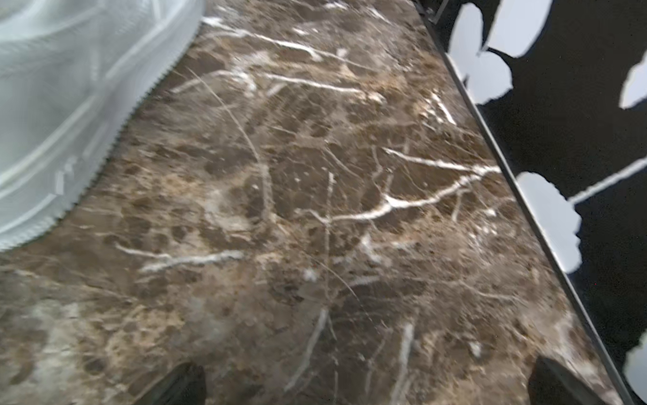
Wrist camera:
Between the surface at (255, 144) and the surface at (57, 14), the one closer to the camera is the surface at (57, 14).
Measured point to point, the surface at (375, 43) and the surface at (255, 144) are 18.1 cm apart.
Relative to the camera, the surface at (288, 319) sits at a depth of 17.9 cm.
The camera's distance to the surface at (461, 322) comes out to 20.1 cm.
In this image, the depth of the surface at (412, 15) is roughly 37.3 cm.
Looking through the camera, the surface at (375, 43) is about 32.4 cm away.
